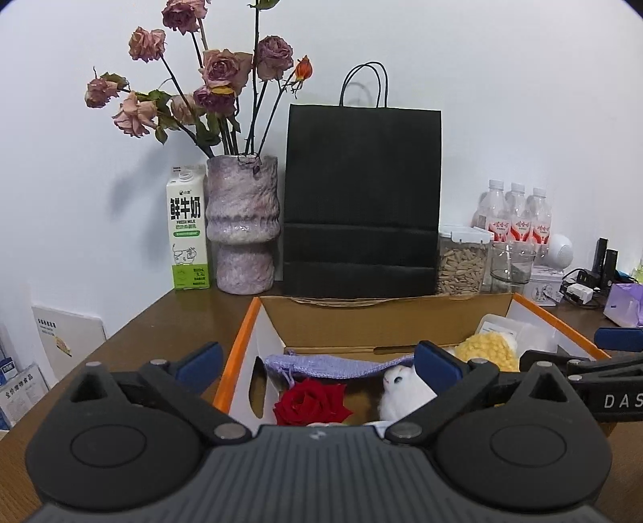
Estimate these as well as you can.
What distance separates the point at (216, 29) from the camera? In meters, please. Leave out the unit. 0.475
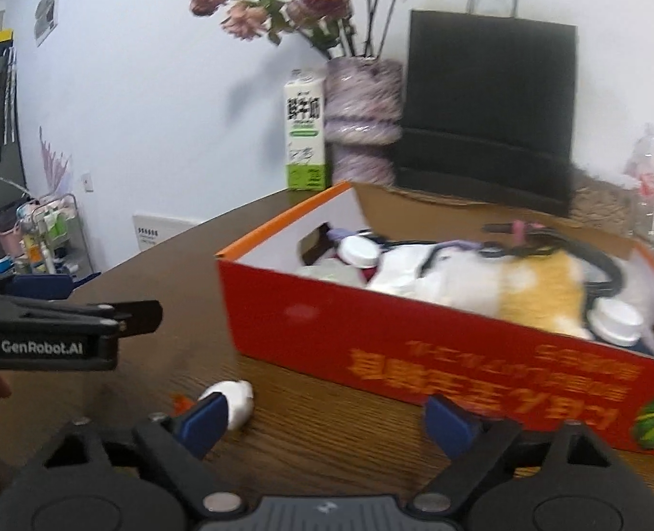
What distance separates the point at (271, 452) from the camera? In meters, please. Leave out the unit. 0.163
